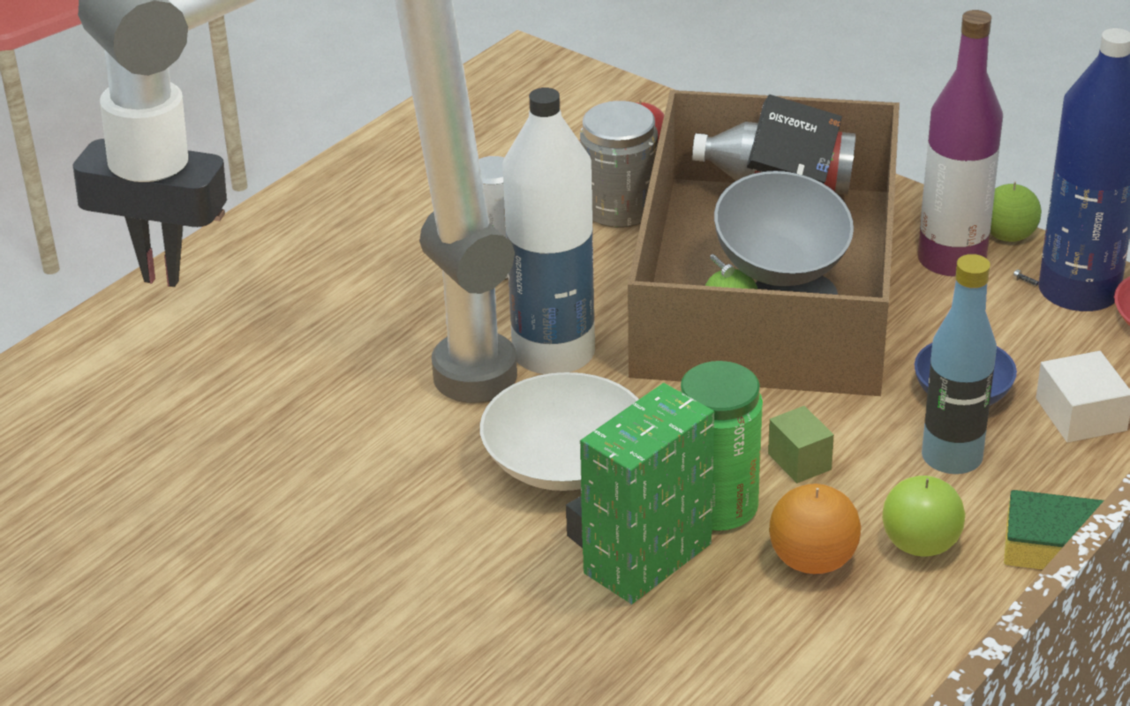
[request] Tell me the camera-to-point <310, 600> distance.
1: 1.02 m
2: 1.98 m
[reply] 2: 1.98 m
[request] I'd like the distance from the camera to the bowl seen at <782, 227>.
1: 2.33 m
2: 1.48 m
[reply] 1: 2.33 m
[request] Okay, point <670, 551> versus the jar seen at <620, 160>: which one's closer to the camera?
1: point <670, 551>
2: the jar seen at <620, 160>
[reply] 1: point <670, 551>
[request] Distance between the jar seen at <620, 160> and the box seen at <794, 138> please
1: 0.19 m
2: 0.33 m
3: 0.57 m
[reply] 1: 0.19 m
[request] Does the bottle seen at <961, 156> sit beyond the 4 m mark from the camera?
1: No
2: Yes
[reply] 1: No
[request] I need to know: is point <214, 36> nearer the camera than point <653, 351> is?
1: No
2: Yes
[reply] 1: No
